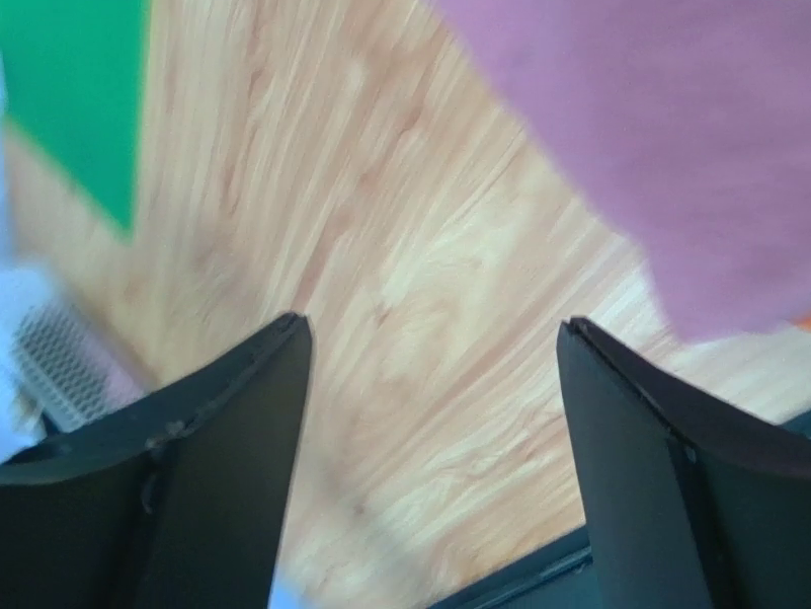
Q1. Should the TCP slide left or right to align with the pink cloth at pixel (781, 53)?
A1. My answer: right.

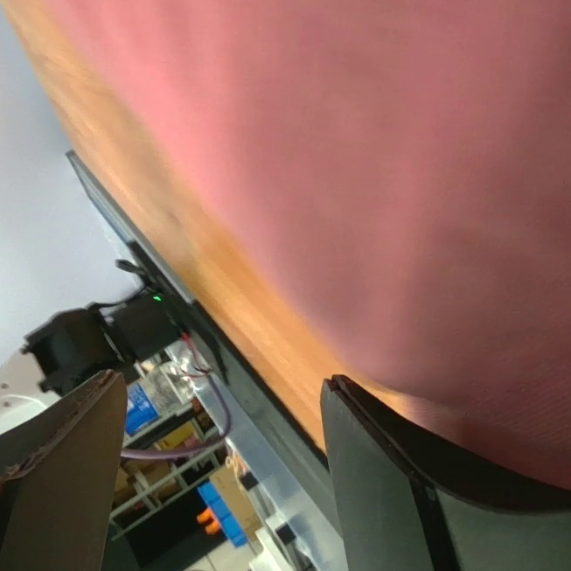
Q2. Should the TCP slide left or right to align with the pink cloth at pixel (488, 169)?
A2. My answer: right.

